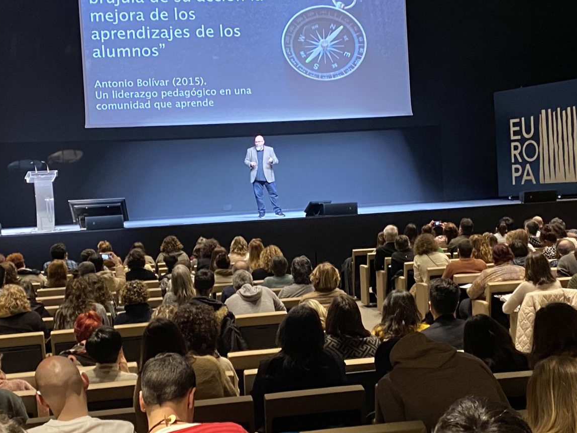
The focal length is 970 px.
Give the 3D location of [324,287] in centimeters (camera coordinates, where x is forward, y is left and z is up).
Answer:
(647, -24, -47)

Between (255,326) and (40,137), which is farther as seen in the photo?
(40,137)

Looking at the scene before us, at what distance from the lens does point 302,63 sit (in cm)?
1612

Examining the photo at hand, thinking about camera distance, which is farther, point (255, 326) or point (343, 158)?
point (343, 158)

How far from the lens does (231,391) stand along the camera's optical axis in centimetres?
432

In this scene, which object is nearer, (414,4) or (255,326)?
(255,326)

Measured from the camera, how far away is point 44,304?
7.53 meters

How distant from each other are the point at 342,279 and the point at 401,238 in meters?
1.80

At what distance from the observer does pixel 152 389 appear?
2744 millimetres

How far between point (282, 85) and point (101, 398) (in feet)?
39.7

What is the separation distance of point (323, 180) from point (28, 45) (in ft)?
17.9

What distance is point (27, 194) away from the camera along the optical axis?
16291 millimetres

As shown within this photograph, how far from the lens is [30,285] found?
320 inches

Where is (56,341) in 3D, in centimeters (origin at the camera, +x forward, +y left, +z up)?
(568, 136, -73)

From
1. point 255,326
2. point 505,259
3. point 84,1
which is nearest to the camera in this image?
point 255,326

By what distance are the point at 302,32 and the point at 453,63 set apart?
9.77ft

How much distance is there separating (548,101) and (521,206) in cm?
275

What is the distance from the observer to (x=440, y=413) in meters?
3.36

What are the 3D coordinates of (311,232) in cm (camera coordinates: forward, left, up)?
(1292, -30, -21)

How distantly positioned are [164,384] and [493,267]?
5.05 metres

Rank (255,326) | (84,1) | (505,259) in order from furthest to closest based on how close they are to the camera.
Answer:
(84,1) > (505,259) > (255,326)

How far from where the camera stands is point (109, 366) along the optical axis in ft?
14.7

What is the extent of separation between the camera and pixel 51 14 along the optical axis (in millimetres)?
16148
